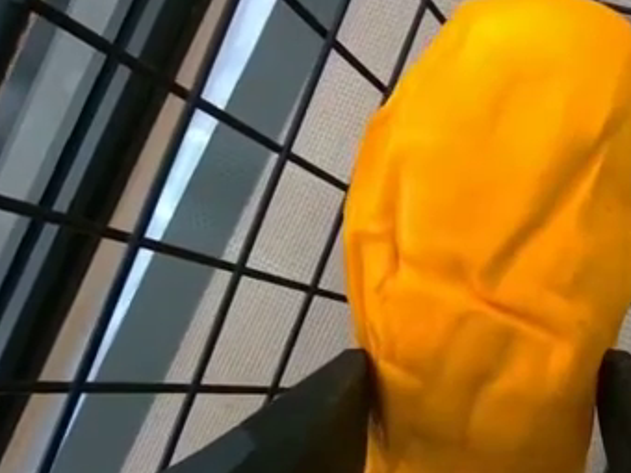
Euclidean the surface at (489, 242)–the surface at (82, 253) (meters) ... 0.20
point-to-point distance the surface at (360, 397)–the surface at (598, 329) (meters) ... 0.04
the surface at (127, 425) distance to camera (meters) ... 0.23
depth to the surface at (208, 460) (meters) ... 0.07
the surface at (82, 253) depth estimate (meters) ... 0.25
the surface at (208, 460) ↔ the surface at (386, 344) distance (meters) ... 0.04
